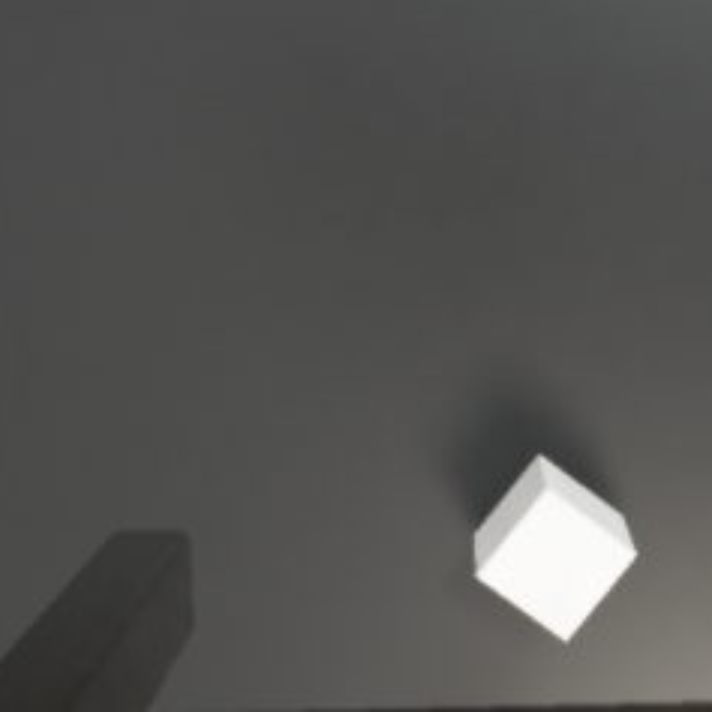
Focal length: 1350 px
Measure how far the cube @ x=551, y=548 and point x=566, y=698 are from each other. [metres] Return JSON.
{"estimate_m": 0.049}
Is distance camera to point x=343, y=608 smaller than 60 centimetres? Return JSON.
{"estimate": true}
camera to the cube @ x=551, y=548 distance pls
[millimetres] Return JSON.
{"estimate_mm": 269}
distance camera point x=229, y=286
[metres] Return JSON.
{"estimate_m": 0.284}
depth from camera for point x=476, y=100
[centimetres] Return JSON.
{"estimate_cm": 27.2}
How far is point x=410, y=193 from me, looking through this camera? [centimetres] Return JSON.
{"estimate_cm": 27.7}
